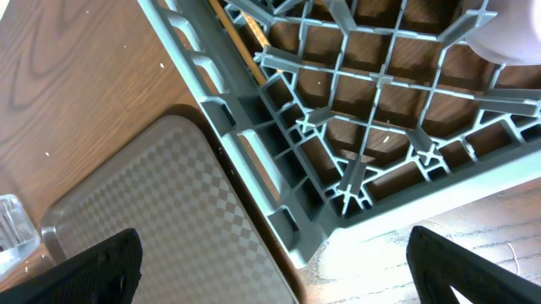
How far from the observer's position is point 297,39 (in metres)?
0.260

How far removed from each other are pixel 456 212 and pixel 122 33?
41.9 cm

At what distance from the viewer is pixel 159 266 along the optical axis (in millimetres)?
396

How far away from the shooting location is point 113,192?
15.87 inches

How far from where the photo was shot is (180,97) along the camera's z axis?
1.077ft

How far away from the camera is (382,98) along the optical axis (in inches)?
9.58

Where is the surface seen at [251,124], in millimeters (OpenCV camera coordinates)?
(-14, -22, 227)

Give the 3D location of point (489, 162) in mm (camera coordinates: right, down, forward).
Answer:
(169, 9, 207)

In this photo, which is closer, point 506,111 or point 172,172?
point 506,111

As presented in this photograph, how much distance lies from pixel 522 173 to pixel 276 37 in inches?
8.92

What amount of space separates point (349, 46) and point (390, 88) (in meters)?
0.052

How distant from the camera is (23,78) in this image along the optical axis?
0.438 metres

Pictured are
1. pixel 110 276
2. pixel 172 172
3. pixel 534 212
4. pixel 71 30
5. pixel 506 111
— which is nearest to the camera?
pixel 110 276

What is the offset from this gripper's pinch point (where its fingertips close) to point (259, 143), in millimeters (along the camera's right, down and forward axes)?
(-6, -41, 133)

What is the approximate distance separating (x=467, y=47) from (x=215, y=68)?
0.202 metres

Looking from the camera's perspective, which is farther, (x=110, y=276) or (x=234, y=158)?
(x=234, y=158)

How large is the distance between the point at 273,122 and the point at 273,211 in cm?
9.6

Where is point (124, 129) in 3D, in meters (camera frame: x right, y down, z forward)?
(-0.196, -0.029, 0.373)

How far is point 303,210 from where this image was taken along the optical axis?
23.4 cm

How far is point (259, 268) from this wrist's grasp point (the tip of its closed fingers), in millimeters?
258

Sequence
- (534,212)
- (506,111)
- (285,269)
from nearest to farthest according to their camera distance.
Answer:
(506,111)
(534,212)
(285,269)

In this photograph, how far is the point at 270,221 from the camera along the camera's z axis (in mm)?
197

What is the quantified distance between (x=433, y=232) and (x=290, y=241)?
131 mm

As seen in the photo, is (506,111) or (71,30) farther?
(71,30)

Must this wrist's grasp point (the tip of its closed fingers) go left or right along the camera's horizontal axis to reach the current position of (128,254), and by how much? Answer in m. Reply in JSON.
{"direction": "left", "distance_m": 0.045}

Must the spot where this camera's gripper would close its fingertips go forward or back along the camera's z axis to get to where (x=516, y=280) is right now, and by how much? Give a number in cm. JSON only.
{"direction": "back", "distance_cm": 3.6}

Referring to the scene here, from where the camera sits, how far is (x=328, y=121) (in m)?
0.250
